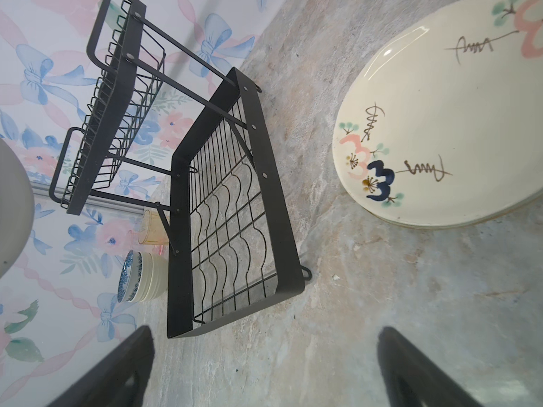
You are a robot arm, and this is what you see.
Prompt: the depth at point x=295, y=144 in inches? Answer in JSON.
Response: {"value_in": 15.2}

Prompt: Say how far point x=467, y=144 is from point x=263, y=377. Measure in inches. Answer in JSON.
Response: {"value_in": 14.1}

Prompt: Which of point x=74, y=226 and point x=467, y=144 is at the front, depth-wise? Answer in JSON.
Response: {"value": "point x=467, y=144"}

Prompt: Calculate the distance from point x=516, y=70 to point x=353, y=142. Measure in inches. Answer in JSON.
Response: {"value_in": 5.4}

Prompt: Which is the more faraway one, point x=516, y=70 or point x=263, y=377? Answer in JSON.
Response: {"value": "point x=263, y=377"}

